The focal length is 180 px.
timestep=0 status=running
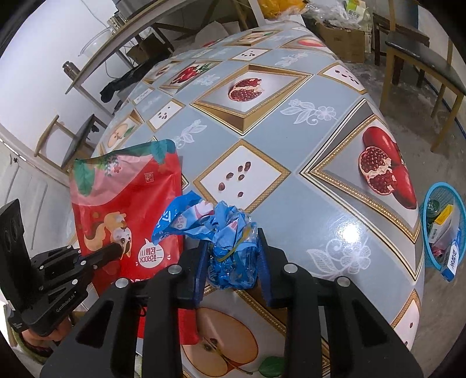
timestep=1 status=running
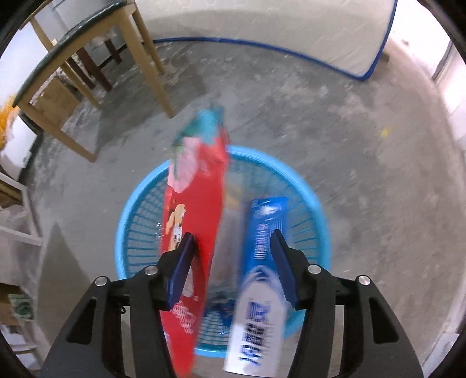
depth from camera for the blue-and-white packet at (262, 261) Somewhere near 16.2 centimeters.
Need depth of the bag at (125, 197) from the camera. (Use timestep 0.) Estimated at 17.0 centimeters.
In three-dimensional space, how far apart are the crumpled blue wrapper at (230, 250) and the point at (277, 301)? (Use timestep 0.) It's about 4.3 centimeters.
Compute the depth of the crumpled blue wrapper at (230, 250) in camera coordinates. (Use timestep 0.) Depth: 9.8 centimeters.
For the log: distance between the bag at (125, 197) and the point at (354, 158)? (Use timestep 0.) The distance is about 22.3 centimeters.
